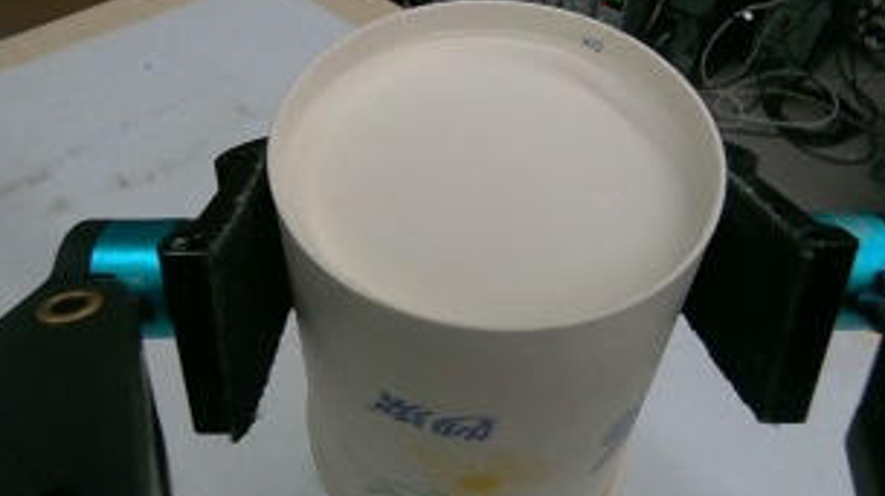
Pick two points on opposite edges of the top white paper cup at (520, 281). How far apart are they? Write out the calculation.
Actual span ≈ 5.2 cm
Edges: (291, 281), (692, 281)
Apparent span = 692 - 291 = 401 px
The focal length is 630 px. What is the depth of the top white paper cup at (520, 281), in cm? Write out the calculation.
Distance = focal length × actual span / apparent span = 630 × 5.2 / 401 = 8.2 cm
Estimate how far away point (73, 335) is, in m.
0.064
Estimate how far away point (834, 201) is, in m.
1.302
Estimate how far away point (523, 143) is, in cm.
9.1
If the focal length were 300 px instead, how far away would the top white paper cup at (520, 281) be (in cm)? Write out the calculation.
Distance = focal length × actual span / apparent span = 300 × 5.2 / 401 = 3.9 cm
